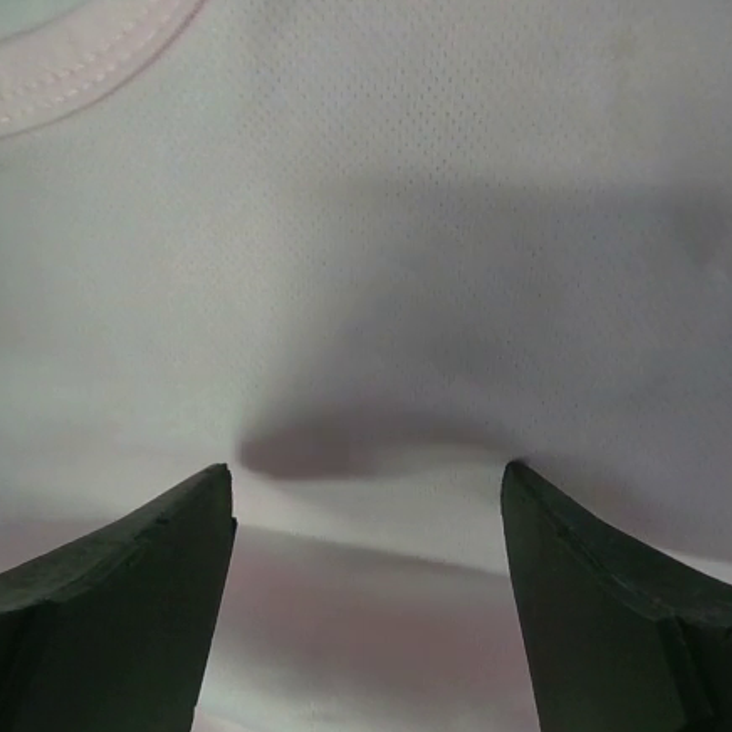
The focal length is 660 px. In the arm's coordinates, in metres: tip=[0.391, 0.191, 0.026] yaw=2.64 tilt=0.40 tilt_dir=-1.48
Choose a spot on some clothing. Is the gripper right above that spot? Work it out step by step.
Clothing: at (360, 250)
Going straight down, the gripper lands at: (368, 473)
Gap right in the image: about 0.000 m
Gap up in the image: about 0.052 m
Image right, in the arm's axes = (cos(yaw), sin(yaw)) = (cos(2.64), sin(2.64)) = (-0.877, 0.481)
Image up, in the arm's axes = (-sin(yaw), cos(yaw)) = (-0.481, -0.877)
Move = gap right * image right + gap up * image up = 0.000 * (-0.877, 0.481) + 0.052 * (-0.481, -0.877) = (-0.025, -0.046) m
Goal = tip + move = (0.391, 0.191) + (-0.025, -0.046) = (0.366, 0.145) m
Distance to move = sqrt((-0.025)^2 + (-0.046)^2) = 0.052 m
Lined up (within 0.02 m)? 0.052 >= 0.02, so no
